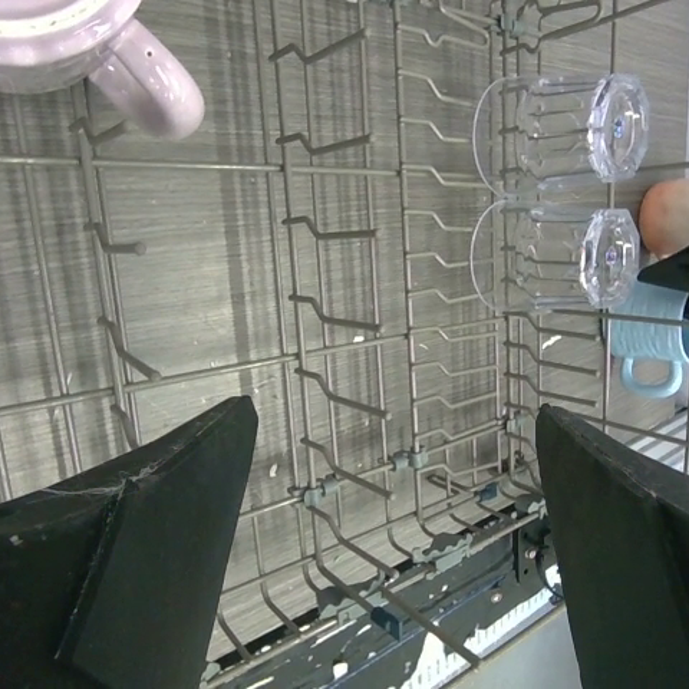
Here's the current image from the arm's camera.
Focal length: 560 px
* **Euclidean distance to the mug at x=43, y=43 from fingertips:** 6 inches
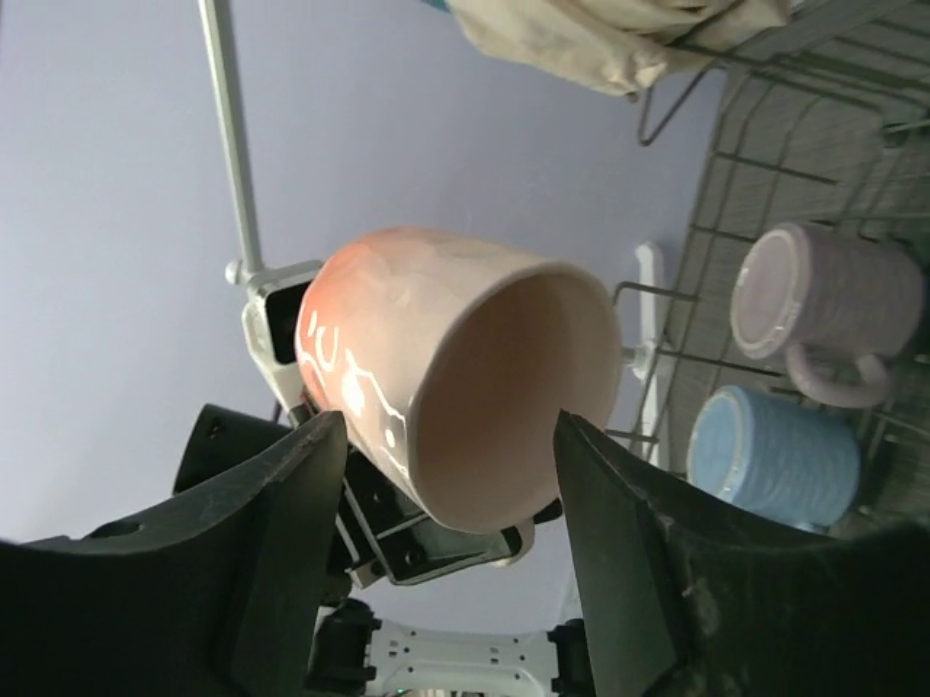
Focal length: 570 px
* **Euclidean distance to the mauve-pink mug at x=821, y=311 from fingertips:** 13 inches
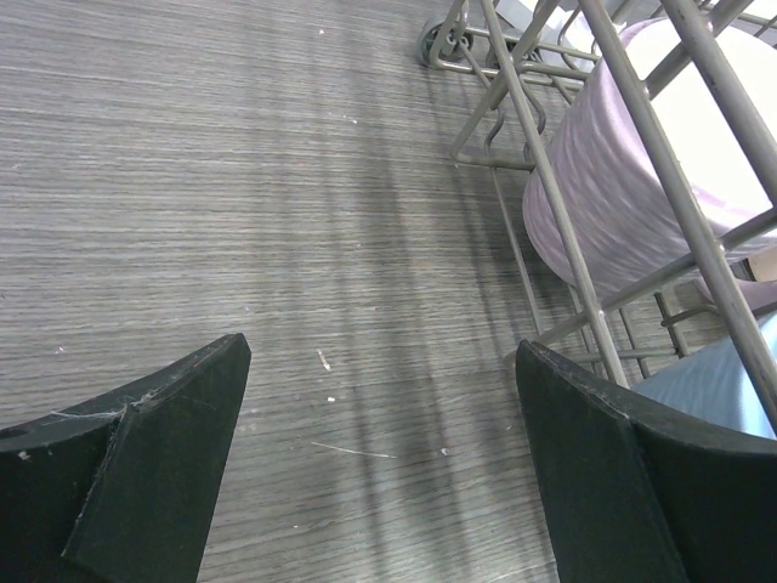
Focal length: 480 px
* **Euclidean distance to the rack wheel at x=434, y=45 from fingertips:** 9 inches
